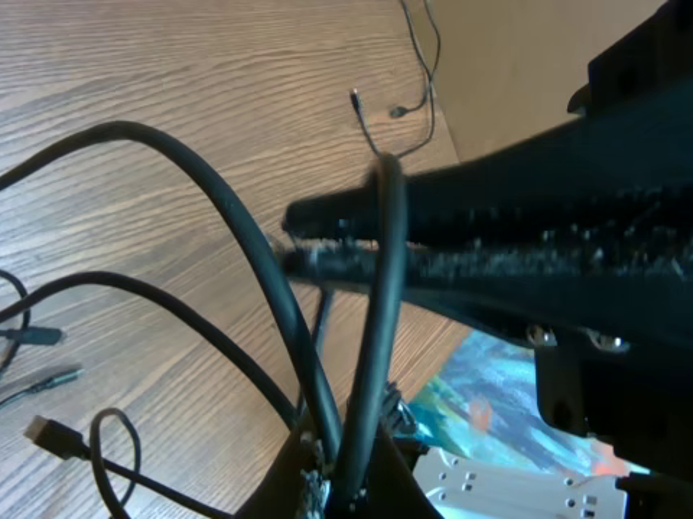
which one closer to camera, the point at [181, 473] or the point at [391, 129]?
The point at [181, 473].
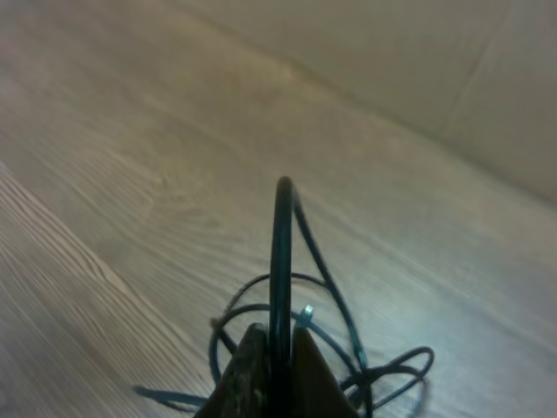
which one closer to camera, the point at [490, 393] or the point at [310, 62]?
The point at [490, 393].
